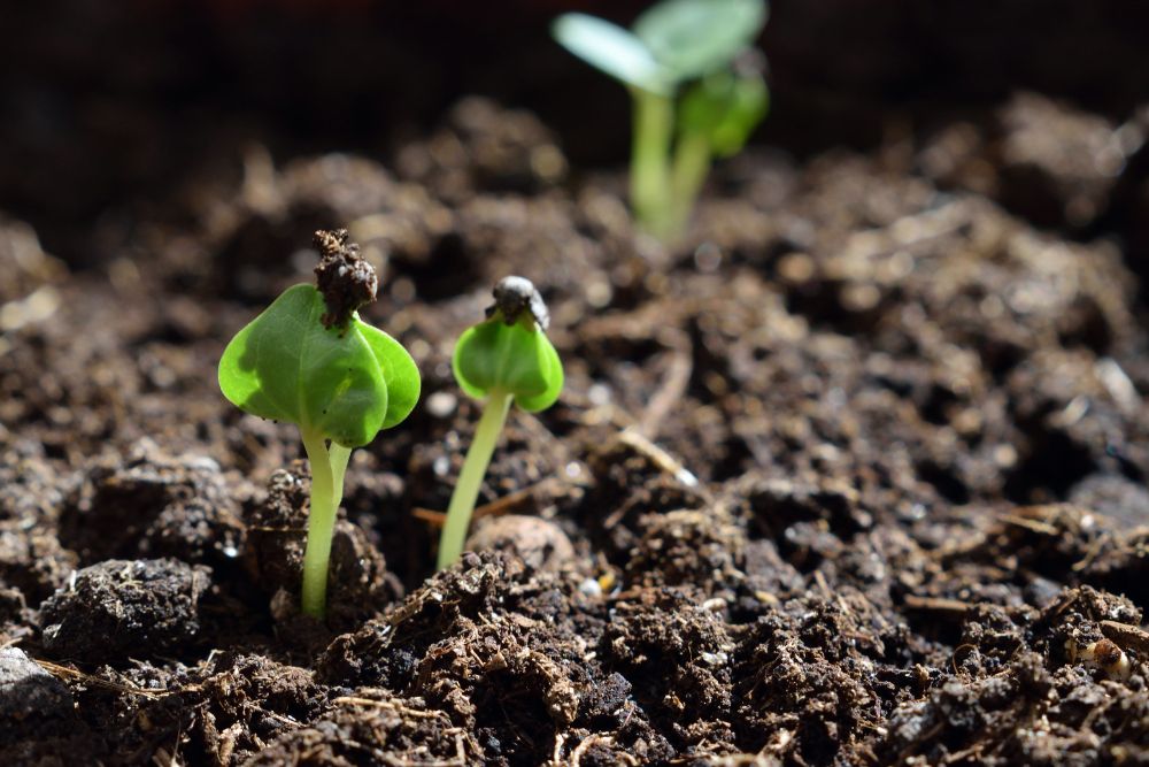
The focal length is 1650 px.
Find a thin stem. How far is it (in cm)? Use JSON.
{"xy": [318, 523], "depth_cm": 13.7}
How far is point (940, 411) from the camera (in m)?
0.186
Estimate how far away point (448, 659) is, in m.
0.135
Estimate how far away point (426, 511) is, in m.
0.157
